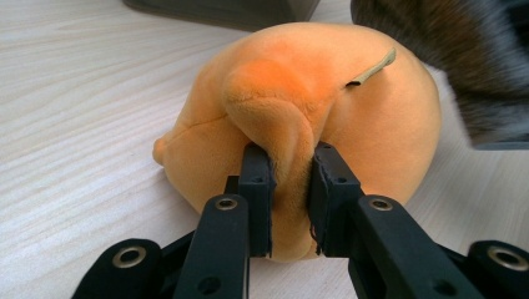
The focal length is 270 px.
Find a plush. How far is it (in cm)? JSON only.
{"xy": [311, 84], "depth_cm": 9.5}
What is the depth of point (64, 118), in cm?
17.0
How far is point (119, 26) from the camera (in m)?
0.238
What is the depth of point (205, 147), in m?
0.113
